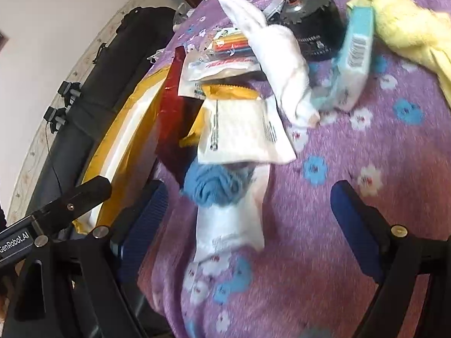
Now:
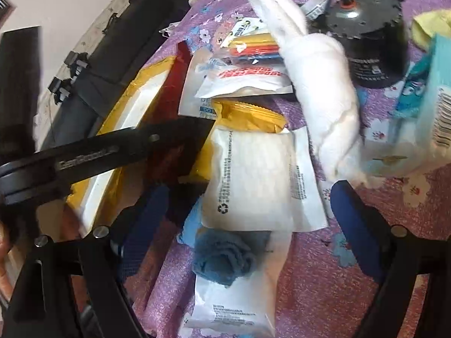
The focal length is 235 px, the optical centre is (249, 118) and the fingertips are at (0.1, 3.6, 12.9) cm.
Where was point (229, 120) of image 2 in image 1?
[216, 95]
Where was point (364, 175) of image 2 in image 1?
[318, 115]
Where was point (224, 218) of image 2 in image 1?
[215, 153]
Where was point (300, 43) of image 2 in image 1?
[261, 32]
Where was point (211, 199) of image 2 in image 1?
[205, 142]
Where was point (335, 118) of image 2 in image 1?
[289, 75]
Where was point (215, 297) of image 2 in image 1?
[213, 231]
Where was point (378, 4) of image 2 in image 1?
out of view
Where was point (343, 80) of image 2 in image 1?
[292, 51]
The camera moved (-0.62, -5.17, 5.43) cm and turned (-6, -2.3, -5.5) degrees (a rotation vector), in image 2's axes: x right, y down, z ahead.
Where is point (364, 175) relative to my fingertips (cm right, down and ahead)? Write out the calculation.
Same point in image 1: (318, 115)
Lens distortion: too large to triangulate
Estimated depth ≈ 13.1 cm
Right of the camera ≈ 7.2 cm
Down from the camera ≈ 3.6 cm
From the fingertips = (right, down, depth) - fingertips = (7.2, 3.6, 13.1) - (0.1, 3.6, 12.9) = (7.1, 0.0, 0.2) cm
Between the fingers? no
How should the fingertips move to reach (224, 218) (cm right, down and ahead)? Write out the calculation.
Same point in image 1: (215, 153)
Lens distortion: small
Without the rotation = (215, 153) rotated by (6, 2.3, 5.5) degrees = (223, 125)
Disparity in y = 125 - 218 = -93 px
Pixels from centre = 125 - 118 = 7 px
Depth = (focal length · move down - pixels from centre · move ahead) / disparity = (235 · (-5.17) - 7 · 5.43) / (-93) = (-1214.95 - 38.01) / (-93) = -1252.96 / (-93) = 13.5 cm
Right of the camera ≈ -1.5 cm
Down from the camera ≈ 6.1 cm
From the fingertips = (right, down, depth) - fingertips = (-1.5, 6.1, 13.5) - (0.1, 3.6, 12.9) = (-1.6, 2.5, 0.6) cm
Between the fingers? no
